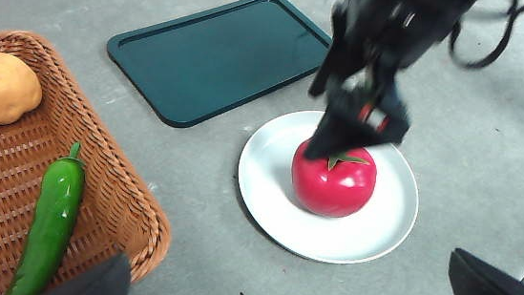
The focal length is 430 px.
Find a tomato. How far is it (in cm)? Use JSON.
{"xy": [334, 181], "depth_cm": 38.6}
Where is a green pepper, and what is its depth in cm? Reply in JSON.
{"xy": [45, 225], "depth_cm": 33.8}
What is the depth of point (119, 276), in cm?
11.7
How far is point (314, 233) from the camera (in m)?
0.42
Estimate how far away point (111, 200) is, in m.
0.36
